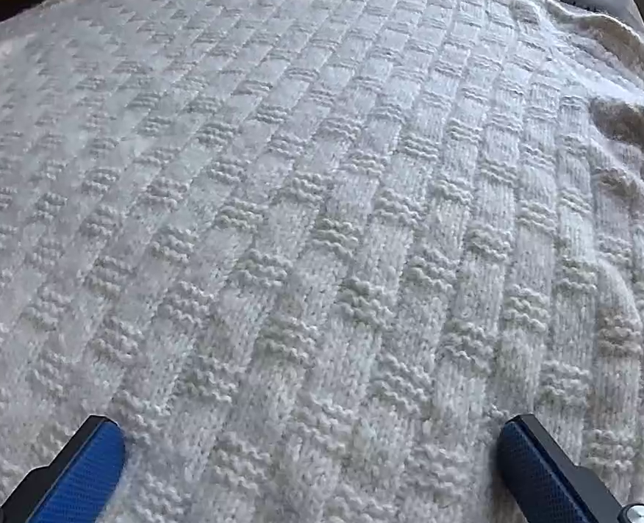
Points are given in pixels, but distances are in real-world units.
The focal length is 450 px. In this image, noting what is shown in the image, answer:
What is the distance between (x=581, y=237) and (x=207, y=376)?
0.423 feet

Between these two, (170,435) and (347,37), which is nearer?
(170,435)

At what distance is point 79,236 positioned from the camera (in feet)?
0.486

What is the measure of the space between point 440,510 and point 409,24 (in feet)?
0.829

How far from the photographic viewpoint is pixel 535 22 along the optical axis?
0.833 feet

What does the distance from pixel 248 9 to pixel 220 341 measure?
24.2 centimetres

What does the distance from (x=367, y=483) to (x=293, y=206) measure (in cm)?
9.2

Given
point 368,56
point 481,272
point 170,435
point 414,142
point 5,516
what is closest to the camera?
point 5,516

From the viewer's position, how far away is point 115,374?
4.49 inches

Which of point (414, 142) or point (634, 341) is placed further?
point (414, 142)

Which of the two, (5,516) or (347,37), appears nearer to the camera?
(5,516)

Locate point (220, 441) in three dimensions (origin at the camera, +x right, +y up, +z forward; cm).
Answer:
(-2.5, -4.4, 10.3)

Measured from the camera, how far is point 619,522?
6.0 centimetres

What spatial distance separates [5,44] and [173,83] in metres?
0.227

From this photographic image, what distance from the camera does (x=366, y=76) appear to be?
0.205 meters

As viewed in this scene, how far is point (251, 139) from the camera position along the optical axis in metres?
0.177

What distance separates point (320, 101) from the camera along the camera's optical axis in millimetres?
192

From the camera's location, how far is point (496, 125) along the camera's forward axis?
0.180m

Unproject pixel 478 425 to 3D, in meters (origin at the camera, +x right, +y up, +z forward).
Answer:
(0.040, -0.040, 0.104)

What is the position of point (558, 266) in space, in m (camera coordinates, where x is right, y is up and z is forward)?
(0.076, 0.000, 0.133)

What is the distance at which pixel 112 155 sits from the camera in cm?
17.7

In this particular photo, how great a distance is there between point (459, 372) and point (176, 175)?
4.82 inches

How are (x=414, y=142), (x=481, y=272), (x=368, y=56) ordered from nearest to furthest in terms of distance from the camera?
(x=481, y=272), (x=414, y=142), (x=368, y=56)
